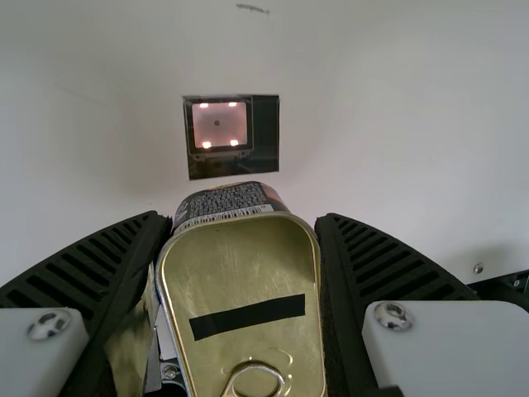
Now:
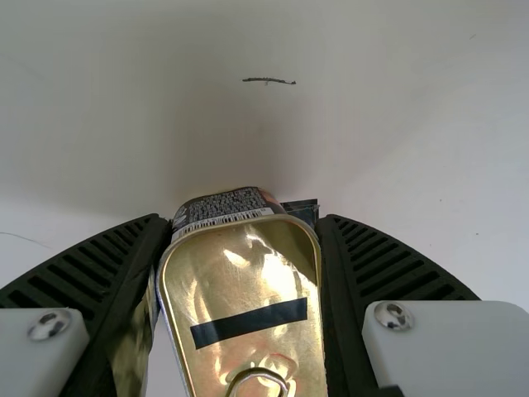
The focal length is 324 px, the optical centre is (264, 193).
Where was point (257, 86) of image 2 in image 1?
[246, 12]
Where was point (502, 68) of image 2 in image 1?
[391, 23]
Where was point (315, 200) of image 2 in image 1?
[277, 94]
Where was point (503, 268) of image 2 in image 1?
[395, 162]
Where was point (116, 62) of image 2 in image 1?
out of view
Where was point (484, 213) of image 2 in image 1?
[382, 120]
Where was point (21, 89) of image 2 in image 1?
out of view
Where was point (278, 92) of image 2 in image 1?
[258, 18]
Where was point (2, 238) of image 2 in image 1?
[73, 92]
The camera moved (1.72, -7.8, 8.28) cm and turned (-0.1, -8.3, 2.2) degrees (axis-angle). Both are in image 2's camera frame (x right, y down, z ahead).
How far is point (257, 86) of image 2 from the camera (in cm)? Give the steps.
In image 1: (246, 12)
Lens distortion: small
Without the rotation = (246, 12) rotated by (0.1, 8.3, -2.2) degrees = (286, 11)
Shift in y = 11 - 86 = -75 px
Pixels from centre = 11 - 193 = -182 px
Depth = (focal length · move down - pixels from centre · move ahead) / shift = (324 · (-7.8) - (-182) · 8.28) / (-75) = (-2527.2 - (-1506.96)) / (-75) = -1020.24 / (-75) = 13.6 cm
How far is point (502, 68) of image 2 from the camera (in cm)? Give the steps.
In image 1: (391, 23)
Lens distortion: small
Without the rotation = (391, 23) rotated by (0.1, 8.3, -2.2) degrees = (442, 4)
Shift in y = 4 - 68 = -64 px
Pixels from centre = 4 - 193 = -189 px
Depth = (focal length · move down - pixels from centre · move ahead) / shift = (324 · (-7.8) - (-189) · 8.28) / (-64) = (-2527.2 - (-1564.92)) / (-64) = -962.28 / (-64) = 15.0 cm
